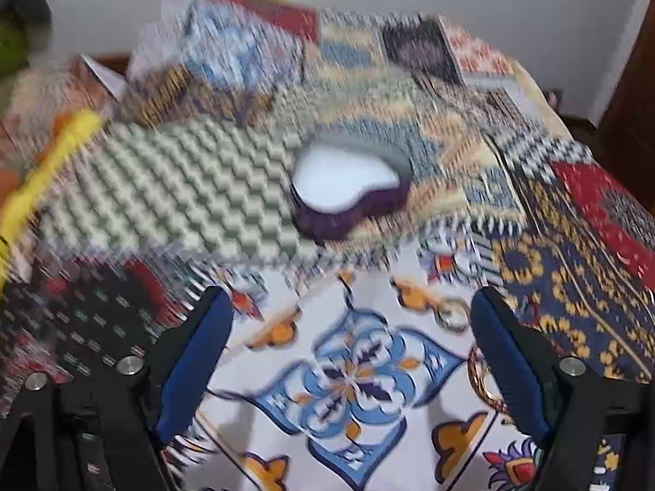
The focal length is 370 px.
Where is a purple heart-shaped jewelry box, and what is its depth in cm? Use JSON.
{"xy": [319, 219], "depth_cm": 26.3}
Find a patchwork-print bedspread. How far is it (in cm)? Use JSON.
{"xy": [352, 444], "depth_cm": 13.3}
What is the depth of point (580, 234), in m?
0.277
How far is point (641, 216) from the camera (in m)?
0.326
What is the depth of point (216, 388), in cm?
17.0
